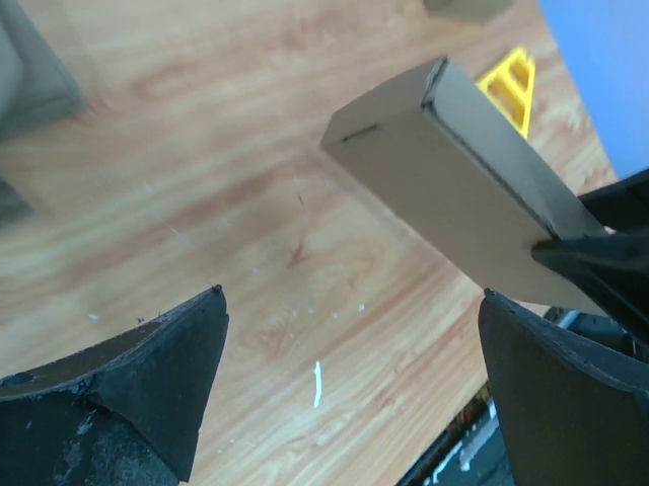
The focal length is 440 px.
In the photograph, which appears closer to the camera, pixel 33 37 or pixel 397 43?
pixel 33 37

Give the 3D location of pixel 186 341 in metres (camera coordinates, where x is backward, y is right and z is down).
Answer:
(-0.114, -0.035, 0.025)

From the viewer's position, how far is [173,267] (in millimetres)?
304

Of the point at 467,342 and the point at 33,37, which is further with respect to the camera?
the point at 467,342

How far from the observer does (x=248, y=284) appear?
0.326 m

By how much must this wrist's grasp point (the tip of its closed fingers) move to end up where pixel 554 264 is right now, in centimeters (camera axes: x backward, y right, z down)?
(-8.7, 11.9, -0.7)

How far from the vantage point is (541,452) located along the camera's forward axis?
0.096m

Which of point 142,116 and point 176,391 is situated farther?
point 142,116

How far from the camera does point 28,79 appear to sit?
245 millimetres

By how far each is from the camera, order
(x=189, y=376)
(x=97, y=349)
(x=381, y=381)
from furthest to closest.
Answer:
(x=381, y=381), (x=189, y=376), (x=97, y=349)

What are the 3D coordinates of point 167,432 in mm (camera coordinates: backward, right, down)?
(-104, -36, 44)

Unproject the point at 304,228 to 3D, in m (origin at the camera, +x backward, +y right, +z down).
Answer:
(-0.355, -0.015, -0.012)

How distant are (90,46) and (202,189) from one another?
118 millimetres

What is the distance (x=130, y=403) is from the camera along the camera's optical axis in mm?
87

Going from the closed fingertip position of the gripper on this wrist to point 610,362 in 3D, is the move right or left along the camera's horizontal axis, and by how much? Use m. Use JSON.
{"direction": "right", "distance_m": 0.048}

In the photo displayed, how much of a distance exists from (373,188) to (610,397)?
0.242m

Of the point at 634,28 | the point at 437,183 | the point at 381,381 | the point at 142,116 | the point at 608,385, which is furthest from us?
the point at 634,28

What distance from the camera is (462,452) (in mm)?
392

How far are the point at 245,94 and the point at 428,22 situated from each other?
0.797 ft

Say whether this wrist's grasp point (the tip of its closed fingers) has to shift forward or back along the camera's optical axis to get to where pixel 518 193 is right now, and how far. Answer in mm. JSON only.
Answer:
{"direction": "forward", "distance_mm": 69}

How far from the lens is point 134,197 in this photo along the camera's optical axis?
300 millimetres

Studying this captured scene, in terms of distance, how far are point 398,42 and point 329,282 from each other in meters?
0.262

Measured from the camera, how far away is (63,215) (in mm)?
279

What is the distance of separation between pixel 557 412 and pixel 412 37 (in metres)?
0.444

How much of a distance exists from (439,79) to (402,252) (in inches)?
8.53

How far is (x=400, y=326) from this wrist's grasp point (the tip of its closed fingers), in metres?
0.246

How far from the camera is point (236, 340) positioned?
0.315 m
